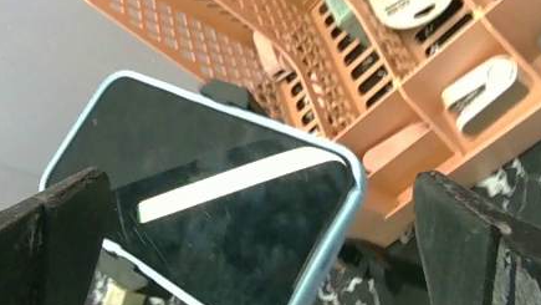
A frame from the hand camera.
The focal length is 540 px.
Only counting the approach direction, the phone near 240,192 is forward of the fingertip plane by 2.8 cm.
The side-to-side move that centers the gripper on the phone near 240,192 is 0.9 cm to the left.
